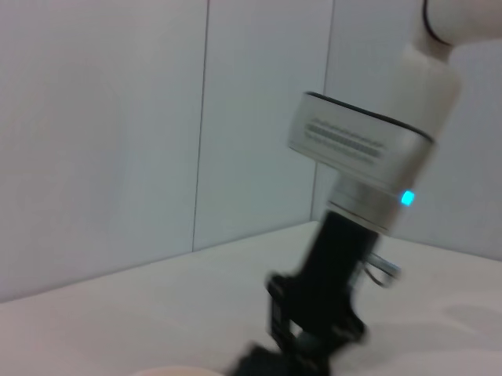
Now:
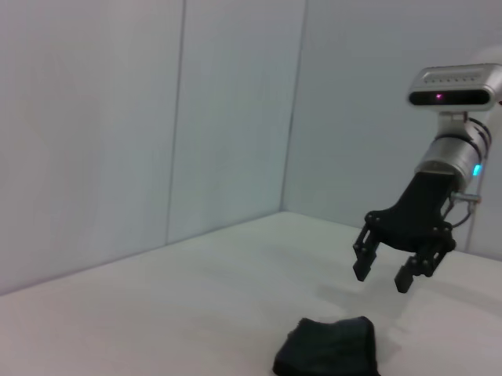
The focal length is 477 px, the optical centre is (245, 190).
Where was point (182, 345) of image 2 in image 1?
[198, 347]
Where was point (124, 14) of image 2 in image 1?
[146, 24]
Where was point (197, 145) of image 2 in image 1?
[221, 153]
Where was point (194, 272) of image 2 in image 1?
[216, 279]
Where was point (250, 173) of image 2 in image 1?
[277, 182]
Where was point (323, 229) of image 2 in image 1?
hidden
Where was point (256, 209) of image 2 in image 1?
[284, 218]
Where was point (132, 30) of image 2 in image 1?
[154, 40]
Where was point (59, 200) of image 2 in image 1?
[83, 205]
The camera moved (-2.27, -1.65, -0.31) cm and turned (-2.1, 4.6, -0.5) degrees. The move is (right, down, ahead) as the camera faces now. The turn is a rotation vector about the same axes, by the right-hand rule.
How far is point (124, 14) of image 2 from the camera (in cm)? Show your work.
Same point in image 1: (146, 24)
Lens distortion: small
Corrected for the turn = (146, 24) rotated by (2.1, -4.6, 0.5) degrees = (105, -1)
Parallax in x = 105 - 124 = -19 px
Pixels from centre = 105 - 245 = -140 px
Depth = (focal length * move right - pixels from centre * move ahead) / parallax = (477 * (-2.27) - (-140) * (-0.31)) / (-19) = (-1082.79 - 43.4) / (-19) = -1126.19 / (-19) = 59.3 cm
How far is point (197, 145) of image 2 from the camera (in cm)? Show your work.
Same point in image 1: (221, 153)
Lens distortion: small
Corrected for the turn = (221, 153) rotated by (2.1, -4.6, 0.5) degrees = (183, 135)
Parallax in x = 183 - 197 = -14 px
Pixels from centre = 183 - 245 = -62 px
Depth = (focal length * move right - pixels from centre * move ahead) / parallax = (477 * (-2.27) - (-62) * (-0.31)) / (-14) = (-1082.79 - 19.22) / (-14) = -1102.01 / (-14) = 78.7 cm
